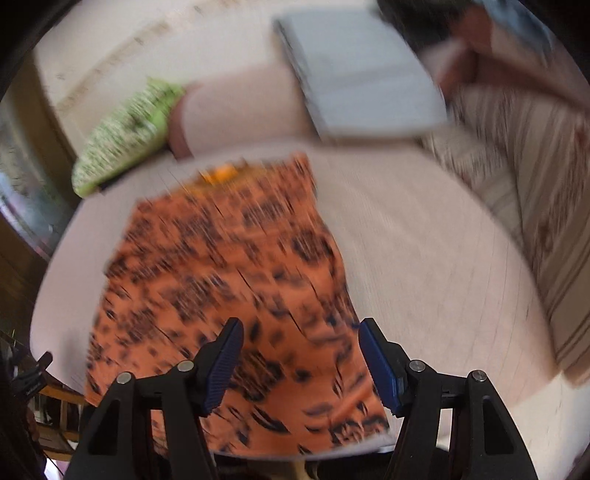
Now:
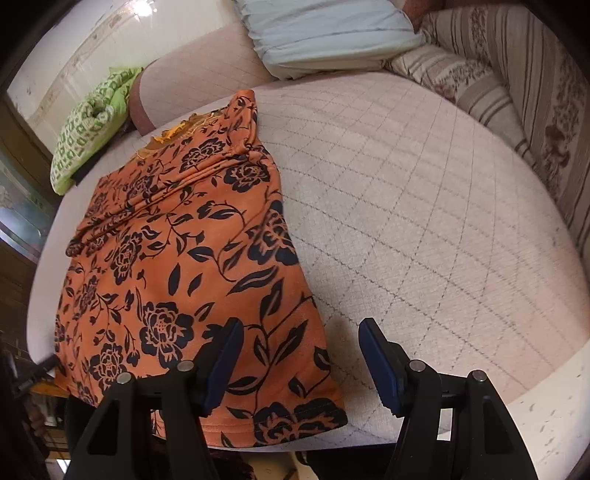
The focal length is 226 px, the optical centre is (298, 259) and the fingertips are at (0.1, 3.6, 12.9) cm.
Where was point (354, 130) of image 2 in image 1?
[393, 215]
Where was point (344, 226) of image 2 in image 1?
[387, 305]
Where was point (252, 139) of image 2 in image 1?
[314, 214]
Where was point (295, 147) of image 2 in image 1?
[348, 225]
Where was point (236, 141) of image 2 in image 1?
[298, 212]
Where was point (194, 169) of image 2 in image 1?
[260, 229]
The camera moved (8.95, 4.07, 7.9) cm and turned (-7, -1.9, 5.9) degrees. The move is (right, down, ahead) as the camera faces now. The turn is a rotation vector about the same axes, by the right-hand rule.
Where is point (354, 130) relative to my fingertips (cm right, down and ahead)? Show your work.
Match in image 1: (393, 215)
Lens distortion: noticeable, but triangulation still works here
Corrected for the turn = (393, 215) rotated by (7, 1.9, -5.9) degrees = (399, 174)
Shift in x = 399 − 354 = 45 px
Pixels from centre = 399 − 298 = 101 px
Depth = (focal length × move right − pixels from centre × move ahead) ÷ shift = (226 × 8.95 − 101 × 7.9) ÷ 45 = (2022.7 − 797.9) ÷ 45 = 1224.8 ÷ 45 = 27.2 cm
Right of the camera ≈ 7.8 cm
Down from the camera ≈ -18.1 cm
From the fingertips = (right, down, depth) − fingertips = (7.8, -18.1, 27.2) − (0.1, 3.6, 12.9) = (7.7, -21.7, 14.3) cm
Between the fingers? no
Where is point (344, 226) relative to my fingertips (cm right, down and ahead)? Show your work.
Match in image 1: (387, 305)
Lens distortion: too large to triangulate
Estimated depth ≈ 19.8 cm
Right of the camera = (x − centre x) × depth ÷ focal length = (344 − 298) × 19.8 ÷ 226 = 4.0 cm
Down from the camera = (y − centre y) × depth ÷ focal length = (226 − 259) × 19.8 ÷ 226 = -2.9 cm
From the fingertips = (right, down, depth) − fingertips = (4.0, -2.9, 19.8) − (0.1, 3.6, 12.9) = (3.9, -6.5, 6.9) cm
Between the fingers? no
